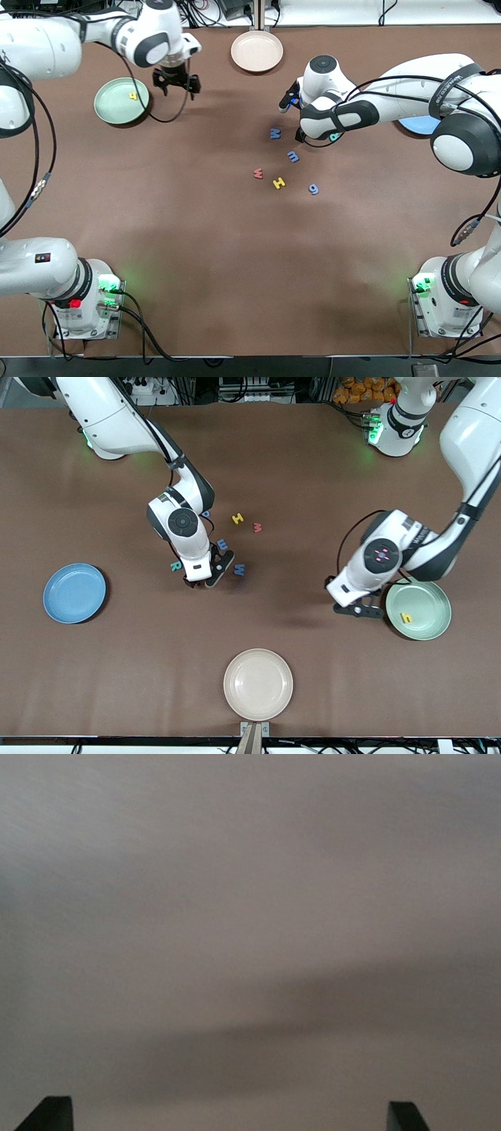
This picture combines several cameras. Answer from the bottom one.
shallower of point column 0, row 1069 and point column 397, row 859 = Point column 397, row 859
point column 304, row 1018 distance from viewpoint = 23.4 cm
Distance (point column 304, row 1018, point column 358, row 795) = 9.7 cm
